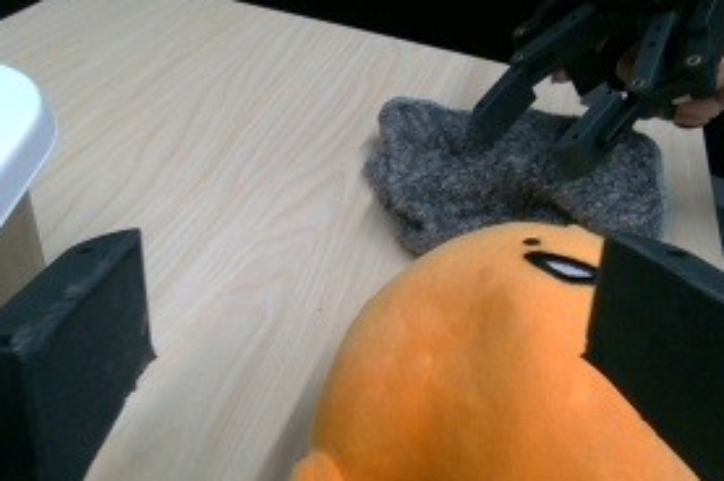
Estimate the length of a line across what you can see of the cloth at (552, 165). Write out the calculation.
Physical size ~ 17.3 cm
Edge pixels: (367, 179), (659, 157)
Apparent size = sqrt((659 - 367)**2 + (179 - 157)**2) = 293 px
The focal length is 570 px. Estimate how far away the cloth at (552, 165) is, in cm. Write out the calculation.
Depth = focal length * physical size / apparent size = 570 * 17.3 / 293 = 33.7 cm
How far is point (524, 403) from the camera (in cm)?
14.5
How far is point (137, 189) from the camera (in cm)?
35.4
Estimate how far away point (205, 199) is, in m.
0.35
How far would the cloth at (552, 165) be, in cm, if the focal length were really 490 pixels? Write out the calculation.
Depth = focal length * physical size / apparent size = 490 * 17.3 / 293 = 28.9 cm
